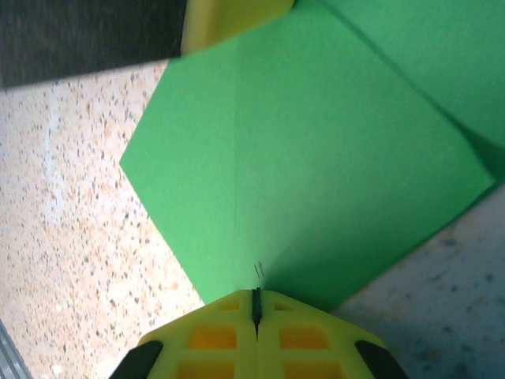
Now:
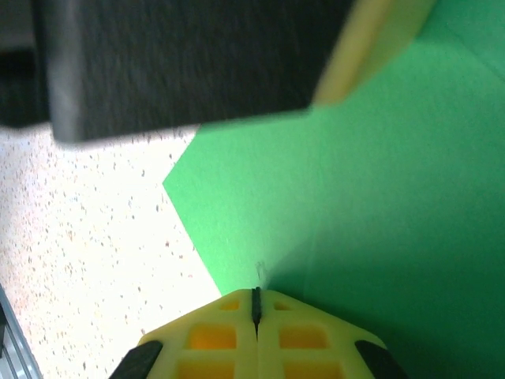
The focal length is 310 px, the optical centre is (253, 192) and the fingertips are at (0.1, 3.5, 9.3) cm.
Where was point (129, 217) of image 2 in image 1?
[93, 198]
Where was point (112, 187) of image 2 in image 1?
[78, 171]
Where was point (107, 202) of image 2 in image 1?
[74, 186]
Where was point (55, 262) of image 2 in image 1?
[32, 254]
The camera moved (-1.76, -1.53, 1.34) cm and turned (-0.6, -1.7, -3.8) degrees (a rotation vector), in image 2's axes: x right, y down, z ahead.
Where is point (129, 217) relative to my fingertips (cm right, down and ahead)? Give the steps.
In image 1: (93, 198)
Lens distortion: small
With the camera's turn undone = (93, 198) rotated by (0.6, 1.7, 3.8) degrees = (105, 185)
Disparity in y = 185 - 217 = -32 px
Pixels from centre = 185 - 192 = -7 px
Depth = (focal length · move down - pixels from centre · move ahead) / disparity = (310 · (-1.53) - (-7) · 1.34) / (-32) = (-474.3 - (-9.38)) / (-32) = -464.92 / (-32) = 14.5 cm
Right of the camera = (x - centre x) · depth / focal length = (129 - 253) · 14.5 / 310 = -5.8 cm
Down from the camera = (y - centre y) · depth / focal length = (217 - 192) · 14.5 / 310 = 1.2 cm
Offset = (right, down, depth) - fingertips = (-5.8, 1.2, 14.5) - (0.1, 3.5, 9.3) = (-5.9, -2.3, 5.2) cm
Would closing now pinch that exact spot? no
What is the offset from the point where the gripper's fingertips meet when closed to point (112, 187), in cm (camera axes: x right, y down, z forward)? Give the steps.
In image 1: (78, 171)
Lens distortion: small
With the camera's turn undone = (78, 171) rotated by (0.6, 1.7, 3.8) degrees = (92, 157)
Disparity in y = 157 - 187 = -30 px
Pixels from centre = 157 - 192 = -35 px
Depth = (focal length · move down - pixels from centre · move ahead) / disparity = (310 · (-1.53) - (-35) · 1.34) / (-30) = (-474.3 - (-46.9)) / (-30) = -427.4 / (-30) = 14.2 cm
Right of the camera = (x - centre x) · depth / focal length = (112 - 253) · 14.2 / 310 = -6.5 cm
Down from the camera = (y - centre y) · depth / focal length = (187 - 192) · 14.2 / 310 = -0.2 cm
Offset = (right, down, depth) - fingertips = (-6.5, -0.2, 14.2) - (0.1, 3.5, 9.3) = (-6.6, -3.7, 4.9) cm
Would closing now pinch that exact spot? no
